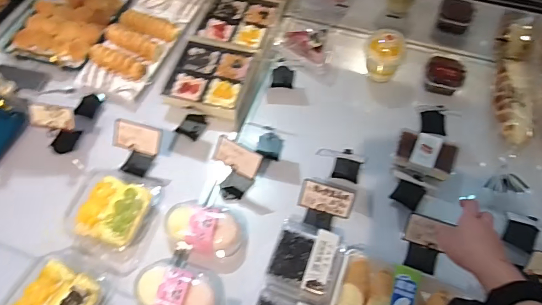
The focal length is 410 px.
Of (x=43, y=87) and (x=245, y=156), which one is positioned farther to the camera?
(x=43, y=87)

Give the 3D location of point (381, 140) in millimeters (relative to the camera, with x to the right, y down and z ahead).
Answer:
(225, -24, 843)

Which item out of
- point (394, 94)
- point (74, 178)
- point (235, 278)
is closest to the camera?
point (235, 278)

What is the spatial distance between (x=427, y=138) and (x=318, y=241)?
301 mm

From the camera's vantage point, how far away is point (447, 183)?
30.69 inches

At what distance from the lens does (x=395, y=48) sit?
0.842 meters

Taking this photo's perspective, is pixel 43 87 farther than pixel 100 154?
Yes

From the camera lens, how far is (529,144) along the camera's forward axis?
835 mm

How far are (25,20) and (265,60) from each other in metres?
0.614

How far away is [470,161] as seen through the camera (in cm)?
84.7

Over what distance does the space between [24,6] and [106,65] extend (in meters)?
0.334

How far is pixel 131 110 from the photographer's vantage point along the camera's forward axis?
919mm

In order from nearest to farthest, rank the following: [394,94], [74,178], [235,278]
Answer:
[235,278], [74,178], [394,94]

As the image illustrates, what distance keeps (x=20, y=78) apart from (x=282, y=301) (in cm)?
90.1

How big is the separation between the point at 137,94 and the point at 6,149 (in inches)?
11.24

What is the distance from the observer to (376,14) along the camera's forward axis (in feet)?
3.425

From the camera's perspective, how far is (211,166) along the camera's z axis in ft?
2.767

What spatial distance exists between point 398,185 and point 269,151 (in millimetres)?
262

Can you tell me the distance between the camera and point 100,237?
731mm

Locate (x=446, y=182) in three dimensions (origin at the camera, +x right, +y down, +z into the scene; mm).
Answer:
(333, 57, 780)

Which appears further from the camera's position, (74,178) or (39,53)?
(39,53)

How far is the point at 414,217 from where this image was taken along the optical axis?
2.209 feet

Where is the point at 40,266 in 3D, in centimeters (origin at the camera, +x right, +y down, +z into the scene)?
(-39.8, 19.5, 71.0)
